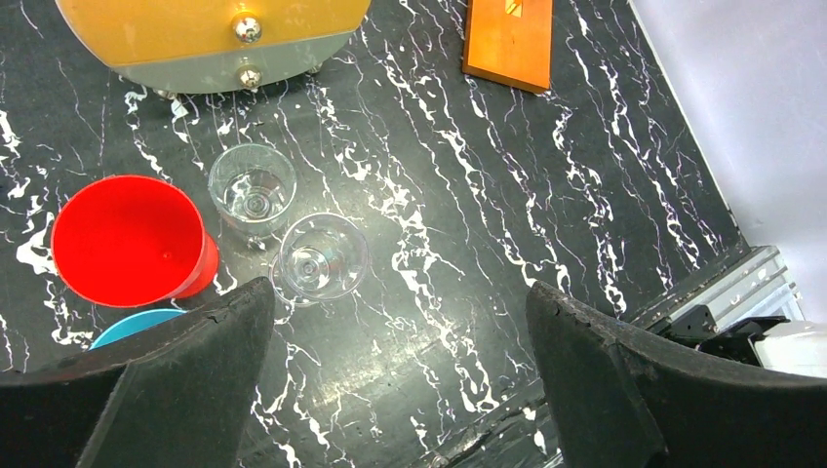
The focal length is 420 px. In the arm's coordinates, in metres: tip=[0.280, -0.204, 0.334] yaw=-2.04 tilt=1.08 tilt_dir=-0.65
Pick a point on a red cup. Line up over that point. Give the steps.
Red cup: pixel (133, 246)
Where the gripper would land: (307, 304)
Gap right in the picture ~ -0.145 m
Gap up in the picture ~ 0.041 m
Picture right, in the arm's axes = (cos(yaw), sin(yaw)) = (cos(-2.04), sin(-2.04)) = (-0.452, -0.892)
Picture up, in the arm's axes = (-sin(yaw), cos(yaw)) = (0.892, -0.452)
Move = gap right * picture right + gap up * picture up = -0.145 * (-0.452, -0.892) + 0.041 * (0.892, -0.452) = (0.102, 0.111) m
Target = tip + move = (0.280, -0.204) + (0.102, 0.111) = (0.382, -0.093) m
Distance to move = sqrt(0.102**2 + 0.111**2) = 0.151 m
Already lined up (within 0.02 m)? 0.151 >= 0.02, so no
